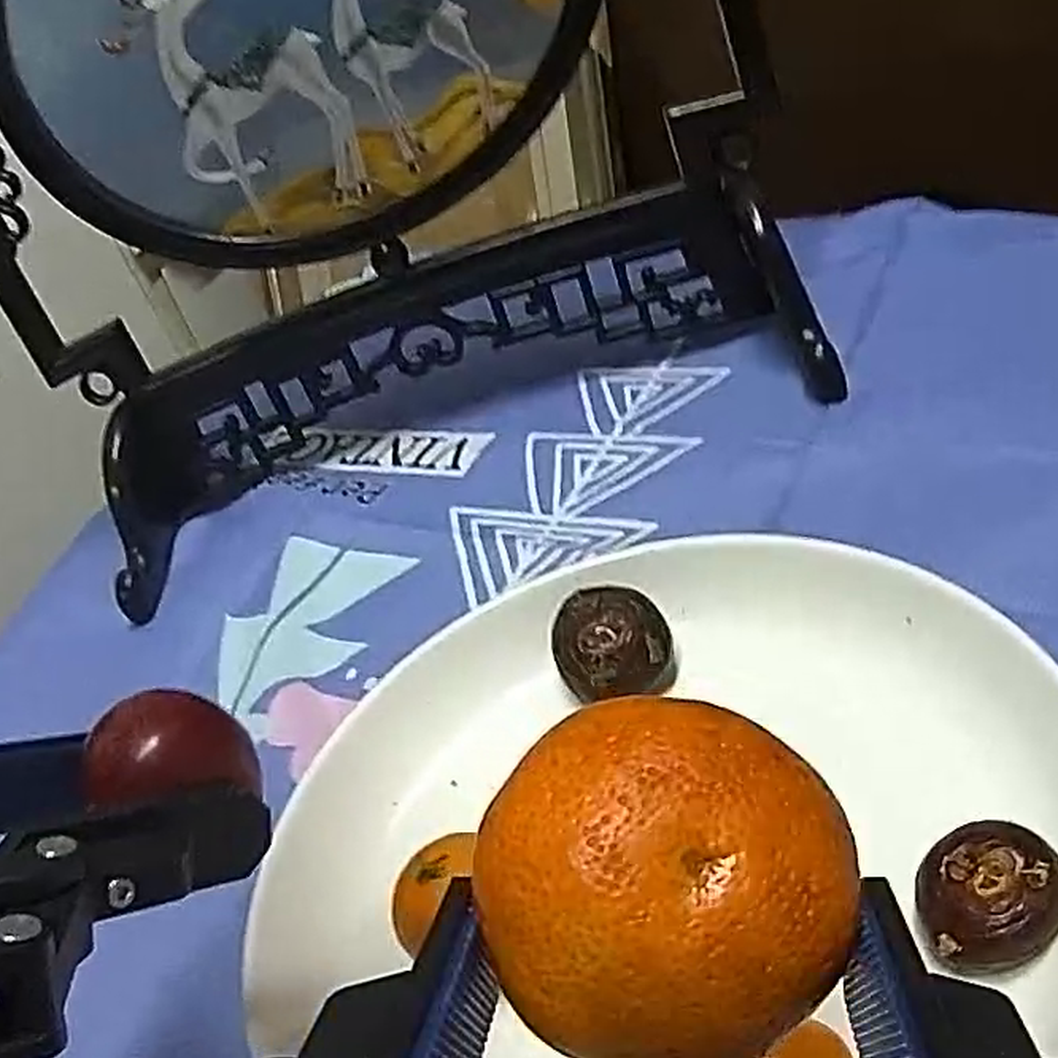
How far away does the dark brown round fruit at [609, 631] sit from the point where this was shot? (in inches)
Approximately 13 inches.

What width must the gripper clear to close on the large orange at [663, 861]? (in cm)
Roughly 4 centimeters.

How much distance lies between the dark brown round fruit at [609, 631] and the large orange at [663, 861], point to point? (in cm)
Around 22 centimeters, point to point.

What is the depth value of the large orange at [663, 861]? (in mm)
I'd estimate 100 millimeters.

